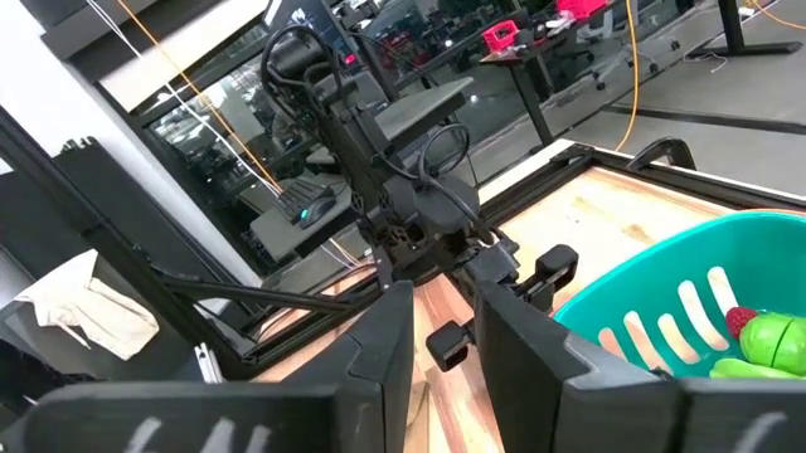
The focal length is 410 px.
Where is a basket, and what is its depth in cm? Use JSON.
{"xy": [650, 310], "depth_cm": 34.8}
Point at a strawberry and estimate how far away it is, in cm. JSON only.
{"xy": [739, 315], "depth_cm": 33.3}
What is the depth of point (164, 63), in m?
2.996
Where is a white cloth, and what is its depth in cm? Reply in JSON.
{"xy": [73, 301], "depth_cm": 153.4}
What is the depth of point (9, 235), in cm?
246.2
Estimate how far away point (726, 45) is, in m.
2.757
